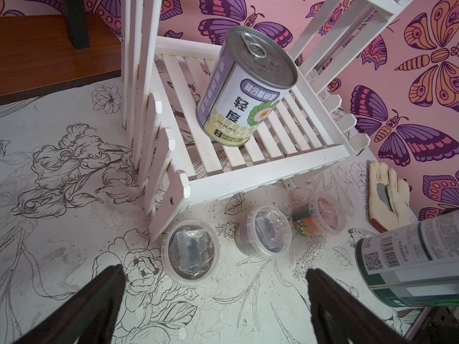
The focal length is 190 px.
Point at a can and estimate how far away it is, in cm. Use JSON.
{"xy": [254, 76], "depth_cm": 15.3}
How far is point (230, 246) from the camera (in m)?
0.311
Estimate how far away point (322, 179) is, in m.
0.471
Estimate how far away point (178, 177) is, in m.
0.140
